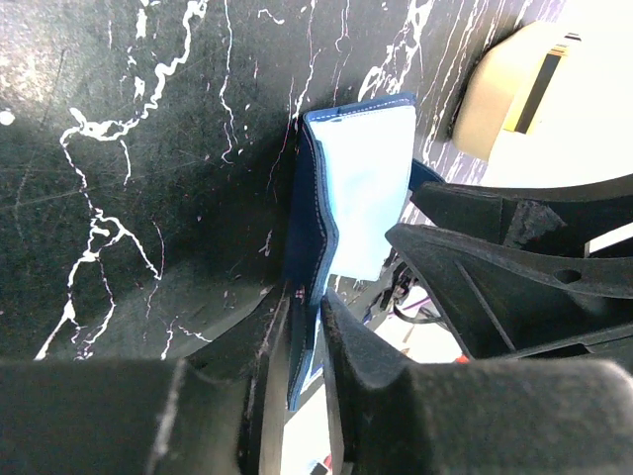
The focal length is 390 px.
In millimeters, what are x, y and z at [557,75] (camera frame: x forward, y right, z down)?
(367, 237, -157)

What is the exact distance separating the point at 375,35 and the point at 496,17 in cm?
20.4

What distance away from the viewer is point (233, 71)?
0.410 feet

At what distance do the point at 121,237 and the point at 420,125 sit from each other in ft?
0.79

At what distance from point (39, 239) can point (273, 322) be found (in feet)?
0.21

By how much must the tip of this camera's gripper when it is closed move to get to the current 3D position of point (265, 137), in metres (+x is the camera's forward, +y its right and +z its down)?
(0.004, -0.015, -0.060)

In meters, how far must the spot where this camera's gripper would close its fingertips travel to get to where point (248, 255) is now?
0.05

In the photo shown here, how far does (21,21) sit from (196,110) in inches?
1.95

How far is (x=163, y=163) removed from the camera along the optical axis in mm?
120

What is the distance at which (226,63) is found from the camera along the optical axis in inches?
4.77

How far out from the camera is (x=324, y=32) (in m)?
0.15

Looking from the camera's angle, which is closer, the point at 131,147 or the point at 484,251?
the point at 131,147

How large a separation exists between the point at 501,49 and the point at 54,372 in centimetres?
39.4

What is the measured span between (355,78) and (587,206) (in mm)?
128

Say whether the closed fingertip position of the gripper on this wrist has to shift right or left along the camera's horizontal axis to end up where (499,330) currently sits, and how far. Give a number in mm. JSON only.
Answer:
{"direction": "right", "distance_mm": 90}

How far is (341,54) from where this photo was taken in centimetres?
16.8

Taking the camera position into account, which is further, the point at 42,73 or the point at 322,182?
the point at 322,182

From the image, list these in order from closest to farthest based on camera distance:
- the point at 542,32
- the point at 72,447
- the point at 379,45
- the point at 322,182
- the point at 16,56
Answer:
the point at 72,447 → the point at 16,56 → the point at 322,182 → the point at 379,45 → the point at 542,32

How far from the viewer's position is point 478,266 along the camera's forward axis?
17.7 centimetres

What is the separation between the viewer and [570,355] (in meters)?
0.17

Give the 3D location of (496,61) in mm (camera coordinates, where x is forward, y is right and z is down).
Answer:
(323, 157, -150)

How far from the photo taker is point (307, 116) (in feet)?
0.54

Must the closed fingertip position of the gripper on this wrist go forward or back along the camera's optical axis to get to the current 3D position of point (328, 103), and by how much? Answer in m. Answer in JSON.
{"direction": "forward", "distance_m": 0.029}

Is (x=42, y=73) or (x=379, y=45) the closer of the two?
(x=42, y=73)

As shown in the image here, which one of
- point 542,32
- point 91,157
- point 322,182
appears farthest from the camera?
point 542,32

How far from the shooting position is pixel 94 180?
104 millimetres

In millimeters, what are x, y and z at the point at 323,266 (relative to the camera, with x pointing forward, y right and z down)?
(122, 5, 8)
